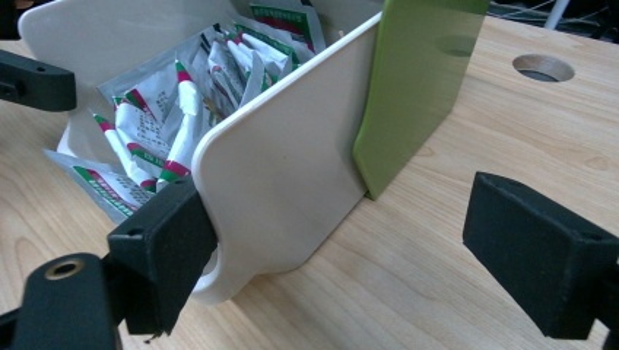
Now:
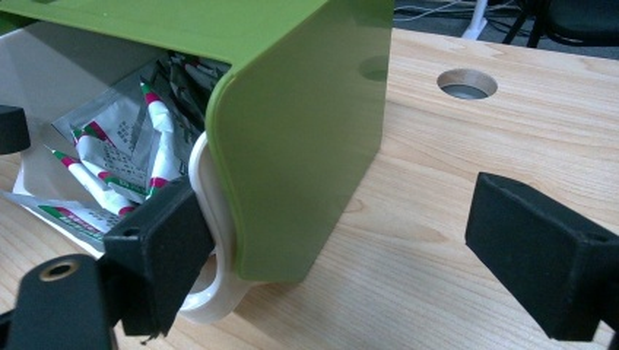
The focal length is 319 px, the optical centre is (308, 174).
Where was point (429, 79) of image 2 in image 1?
[505, 60]
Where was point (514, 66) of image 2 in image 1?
[595, 58]
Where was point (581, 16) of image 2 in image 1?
out of view
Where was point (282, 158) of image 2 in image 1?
[404, 65]
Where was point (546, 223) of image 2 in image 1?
on the gripper
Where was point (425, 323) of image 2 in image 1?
hidden
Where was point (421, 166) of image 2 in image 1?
[490, 130]
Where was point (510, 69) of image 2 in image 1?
[590, 60]
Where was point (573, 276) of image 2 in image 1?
on the gripper
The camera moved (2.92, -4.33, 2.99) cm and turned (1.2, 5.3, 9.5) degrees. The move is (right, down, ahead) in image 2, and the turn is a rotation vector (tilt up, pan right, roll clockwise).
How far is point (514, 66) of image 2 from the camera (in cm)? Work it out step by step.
Match in image 1: (595, 58)
Lens distortion: small
With the camera's turn undone = (595, 58) rotated by (-1.2, -5.3, -9.5) degrees = (524, 34)
Shift in y = 34 - 66 = -32 px
Pixels from centre = 34 - 174 = -140 px
Depth = (focal length * move down - pixels from centre * move ahead) / shift = (319 * (-4.33) - (-140) * 2.99) / (-32) = (-1381.27 - (-418.6)) / (-32) = -962.67 / (-32) = 30.1 cm
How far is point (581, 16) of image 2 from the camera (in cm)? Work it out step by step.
Match in image 1: out of view, so can't triangulate
Estimated depth ~ 70.4 cm
